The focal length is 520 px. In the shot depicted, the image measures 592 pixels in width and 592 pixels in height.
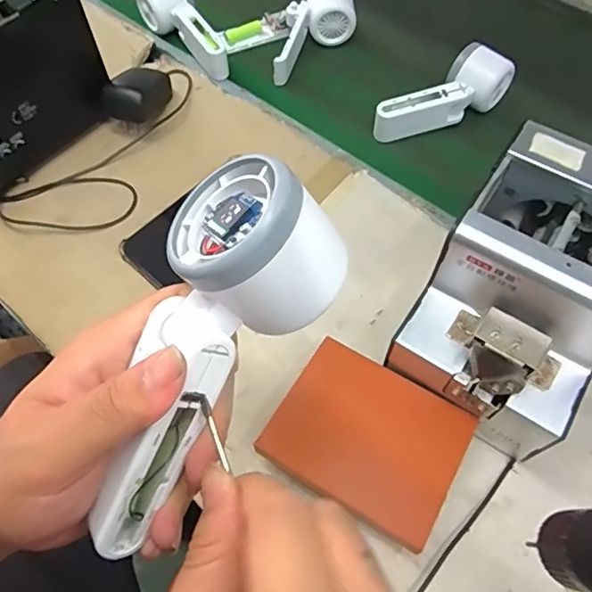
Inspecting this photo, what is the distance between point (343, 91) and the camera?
71.3 centimetres

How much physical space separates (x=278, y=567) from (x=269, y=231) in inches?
4.10

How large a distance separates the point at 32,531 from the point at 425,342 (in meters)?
0.270

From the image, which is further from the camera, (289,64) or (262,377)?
(289,64)

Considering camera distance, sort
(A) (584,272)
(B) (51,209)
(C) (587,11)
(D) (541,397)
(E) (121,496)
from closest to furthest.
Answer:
(E) (121,496) → (A) (584,272) → (D) (541,397) → (B) (51,209) → (C) (587,11)

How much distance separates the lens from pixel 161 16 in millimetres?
705

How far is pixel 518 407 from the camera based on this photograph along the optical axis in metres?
0.354

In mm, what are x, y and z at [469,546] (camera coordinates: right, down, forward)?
(126, 181, 379)

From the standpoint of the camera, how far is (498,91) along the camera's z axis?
615mm

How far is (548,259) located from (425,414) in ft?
0.444

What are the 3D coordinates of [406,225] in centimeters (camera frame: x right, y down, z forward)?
(11.0, -7.1, 52.2)

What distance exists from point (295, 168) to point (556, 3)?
0.527 metres

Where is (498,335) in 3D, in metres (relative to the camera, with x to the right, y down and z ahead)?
(0.136, 0.027, 0.351)

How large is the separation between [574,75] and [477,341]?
26.23 inches

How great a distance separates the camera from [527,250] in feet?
1.100

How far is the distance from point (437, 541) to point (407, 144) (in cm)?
50.1

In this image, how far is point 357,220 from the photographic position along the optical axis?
0.532 m

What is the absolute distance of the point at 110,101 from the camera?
1.920 feet

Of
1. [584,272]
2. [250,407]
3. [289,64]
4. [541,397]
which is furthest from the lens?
[289,64]

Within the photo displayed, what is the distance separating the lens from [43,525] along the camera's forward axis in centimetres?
19.4

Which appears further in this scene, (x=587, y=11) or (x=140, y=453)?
(x=587, y=11)

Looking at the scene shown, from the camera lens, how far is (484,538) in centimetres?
38.2

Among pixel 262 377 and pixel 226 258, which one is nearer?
pixel 226 258
